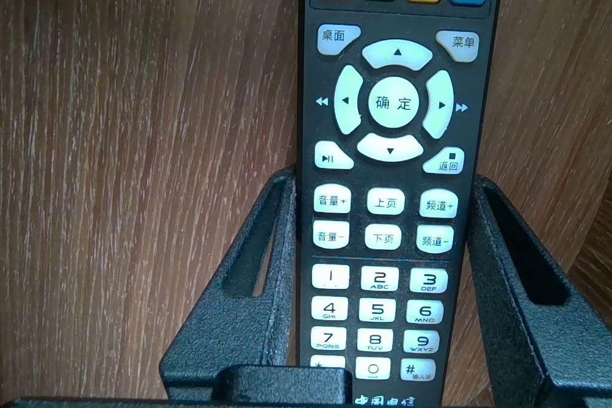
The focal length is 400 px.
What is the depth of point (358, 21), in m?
0.099
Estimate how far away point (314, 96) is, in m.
0.105
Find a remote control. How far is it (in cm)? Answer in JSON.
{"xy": [399, 22], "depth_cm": 9.9}
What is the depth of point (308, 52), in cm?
10.2
